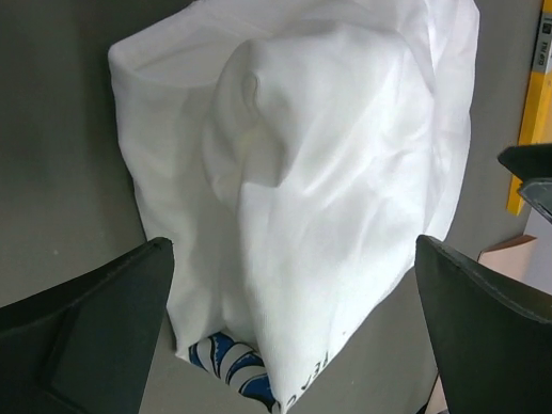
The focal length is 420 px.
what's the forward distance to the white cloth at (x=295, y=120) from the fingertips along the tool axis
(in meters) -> About 0.034 meters along the axis.
